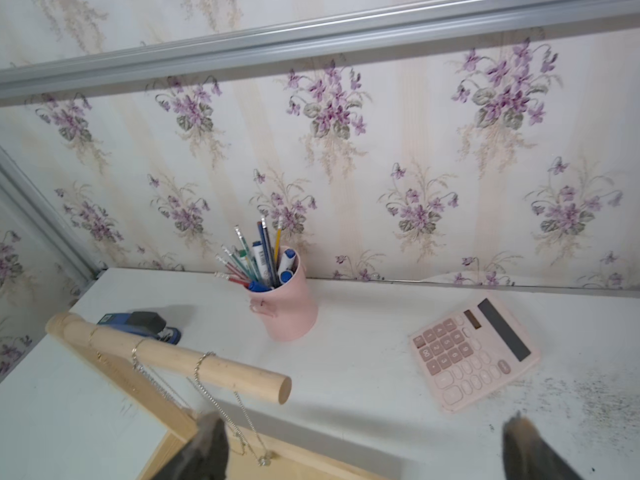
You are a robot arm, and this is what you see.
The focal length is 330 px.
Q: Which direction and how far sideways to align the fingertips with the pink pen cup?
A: Looks like 111 mm left.
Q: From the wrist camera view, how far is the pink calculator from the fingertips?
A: It's 412 mm.
